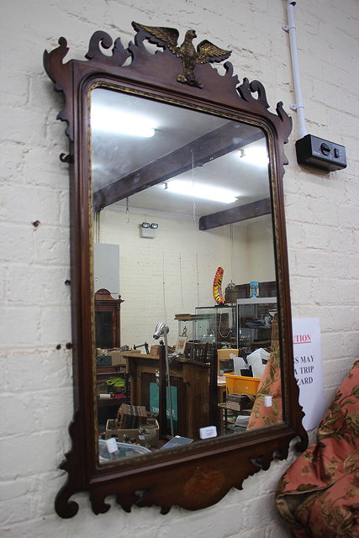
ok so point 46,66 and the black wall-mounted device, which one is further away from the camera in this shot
The black wall-mounted device.
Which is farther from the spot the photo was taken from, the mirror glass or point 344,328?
Point 344,328.
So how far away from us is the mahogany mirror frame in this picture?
3.9 ft.
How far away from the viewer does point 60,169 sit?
3.7 ft.
